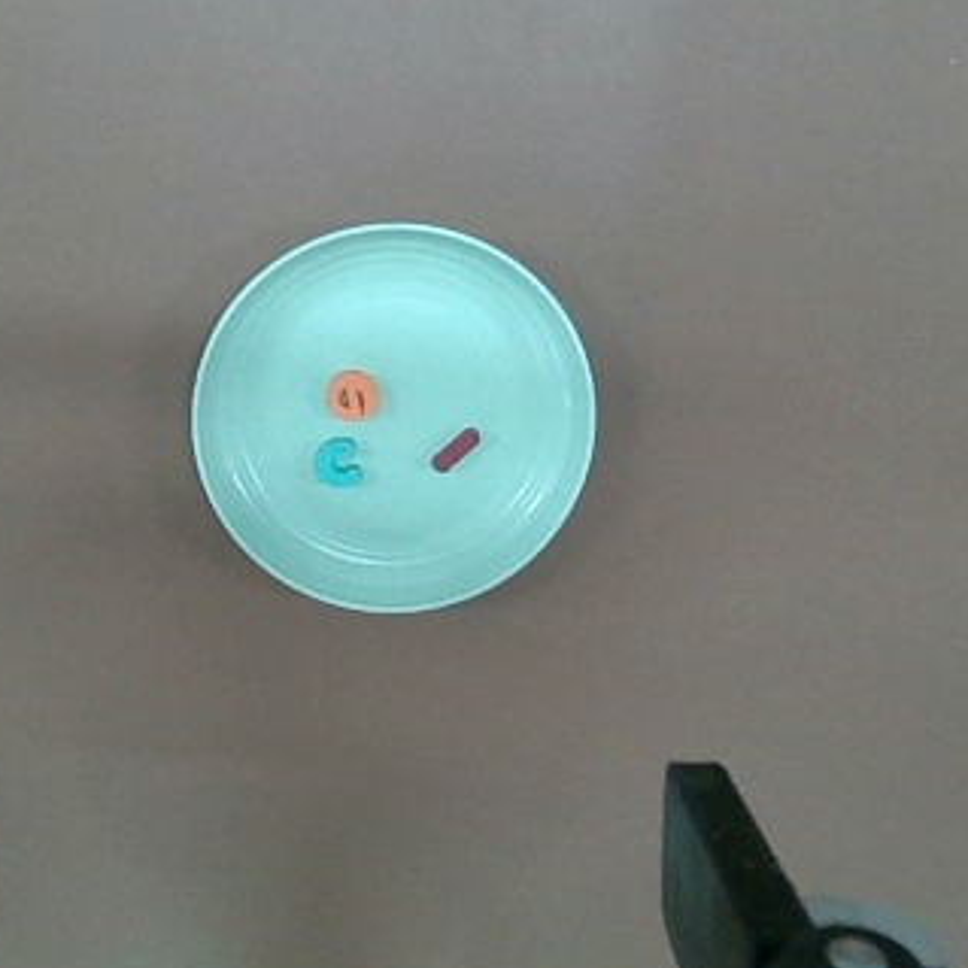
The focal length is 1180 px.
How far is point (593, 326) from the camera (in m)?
0.597
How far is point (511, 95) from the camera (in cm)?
57.2
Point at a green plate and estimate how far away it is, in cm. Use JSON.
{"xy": [462, 335], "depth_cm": 59.0}
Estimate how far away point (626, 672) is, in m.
0.636
